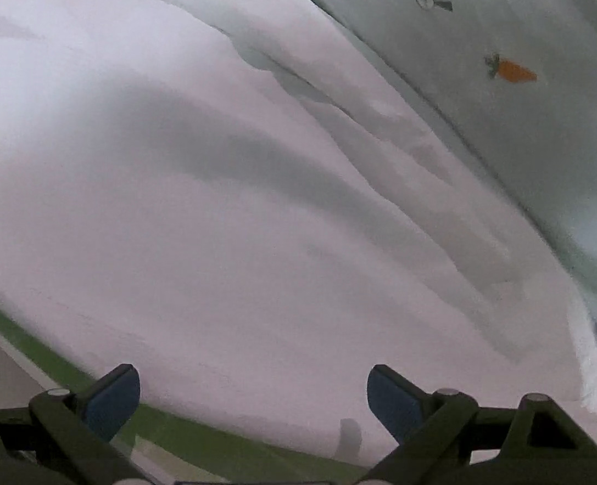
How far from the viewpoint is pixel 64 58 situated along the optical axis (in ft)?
0.737

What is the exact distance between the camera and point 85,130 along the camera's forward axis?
20.7 cm

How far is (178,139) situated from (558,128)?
0.520 metres

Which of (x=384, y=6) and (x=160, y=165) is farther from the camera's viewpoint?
(x=384, y=6)

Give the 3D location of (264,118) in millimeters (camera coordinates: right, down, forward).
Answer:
(-24, -94, 301)

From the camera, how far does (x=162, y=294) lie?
18.3cm

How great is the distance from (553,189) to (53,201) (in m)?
0.635

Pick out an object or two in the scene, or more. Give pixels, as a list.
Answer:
- green mat [199, 429]

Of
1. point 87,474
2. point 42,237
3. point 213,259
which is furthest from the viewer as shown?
point 213,259

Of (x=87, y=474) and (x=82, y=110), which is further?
(x=82, y=110)

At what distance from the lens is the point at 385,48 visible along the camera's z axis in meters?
0.520

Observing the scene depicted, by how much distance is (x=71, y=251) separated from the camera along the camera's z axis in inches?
6.58

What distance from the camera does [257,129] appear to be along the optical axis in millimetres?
283

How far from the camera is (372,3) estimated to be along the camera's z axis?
48.7cm

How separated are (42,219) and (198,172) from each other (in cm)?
9.9

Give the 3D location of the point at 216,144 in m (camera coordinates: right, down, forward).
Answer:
(-0.052, -0.064, 0.257)

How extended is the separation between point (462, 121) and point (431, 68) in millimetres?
87

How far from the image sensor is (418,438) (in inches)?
2.99
